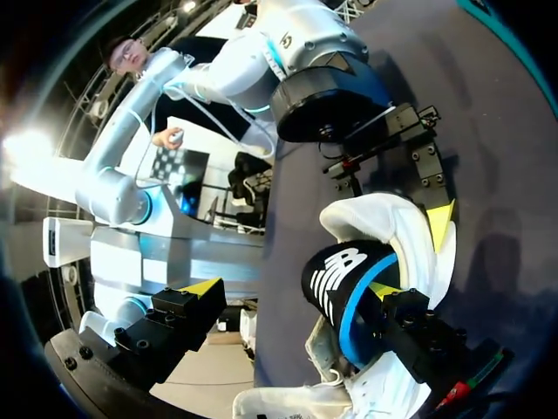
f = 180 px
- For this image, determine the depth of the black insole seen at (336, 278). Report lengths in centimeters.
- 9.5 centimeters.
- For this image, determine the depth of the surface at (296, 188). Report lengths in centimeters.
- 40.1 centimeters.
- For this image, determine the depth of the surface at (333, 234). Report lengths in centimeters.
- 12.6 centimeters.
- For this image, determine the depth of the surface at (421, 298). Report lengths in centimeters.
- 6.3 centimeters.
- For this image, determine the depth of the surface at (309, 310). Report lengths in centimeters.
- 28.9 centimeters.
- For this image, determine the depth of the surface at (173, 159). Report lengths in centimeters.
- 220.5 centimeters.
